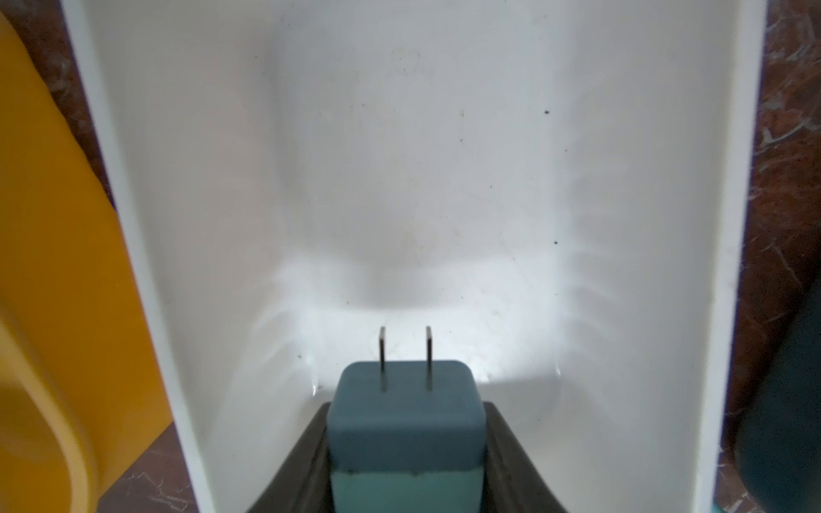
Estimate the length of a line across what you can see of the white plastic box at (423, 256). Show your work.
Physical size ≈ 16.2 cm
Endpoints: (131, 256), (738, 256)
Size in the image = 738 − 131 = 607 px
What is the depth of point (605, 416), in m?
0.123
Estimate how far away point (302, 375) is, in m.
0.151
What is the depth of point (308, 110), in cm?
13.1
